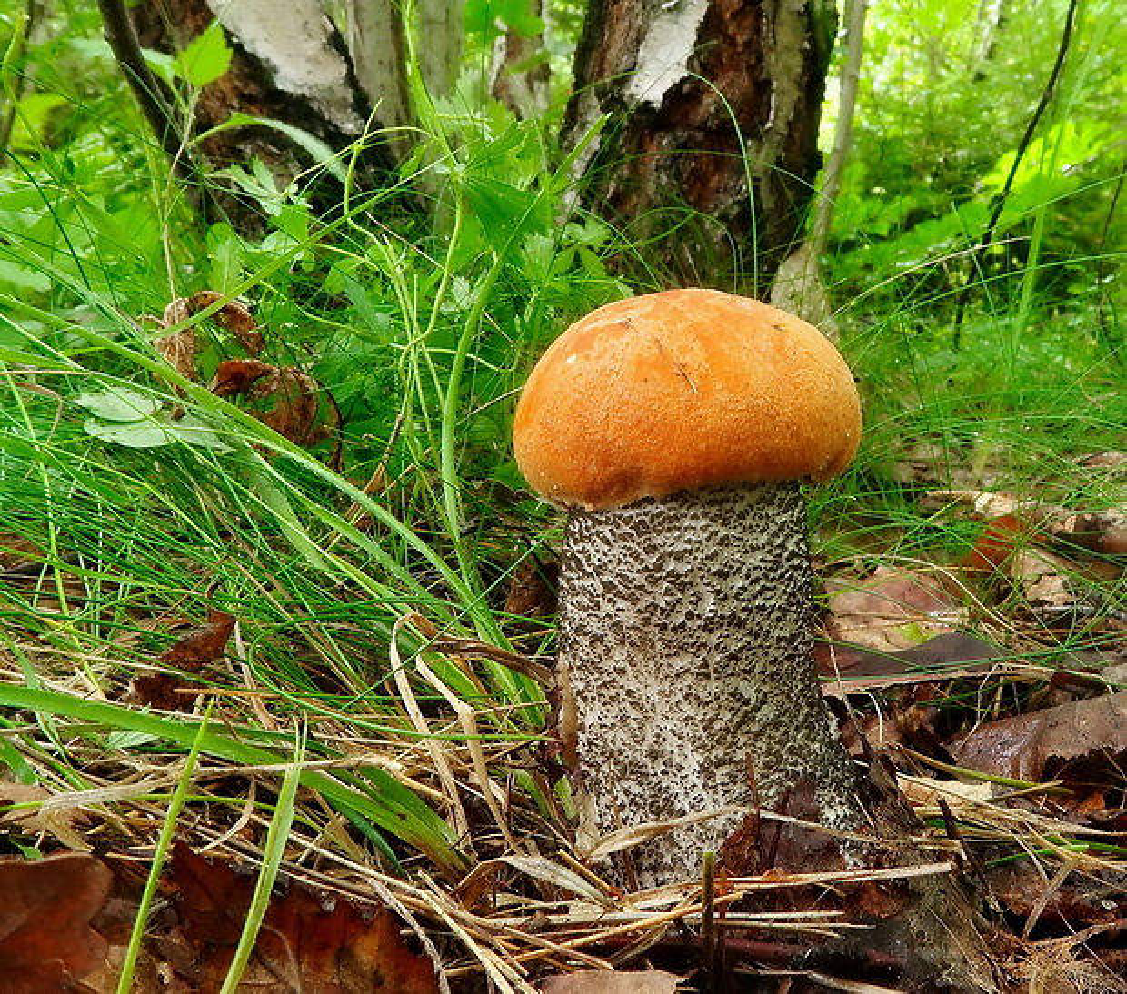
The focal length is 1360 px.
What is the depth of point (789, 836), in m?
0.287
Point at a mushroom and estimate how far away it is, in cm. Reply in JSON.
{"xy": [689, 562], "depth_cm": 28.5}
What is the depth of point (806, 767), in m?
0.296
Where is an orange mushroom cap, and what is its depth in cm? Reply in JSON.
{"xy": [684, 402], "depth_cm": 27.0}
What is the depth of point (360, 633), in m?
0.334
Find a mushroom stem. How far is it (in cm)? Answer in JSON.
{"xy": [695, 669], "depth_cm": 28.9}
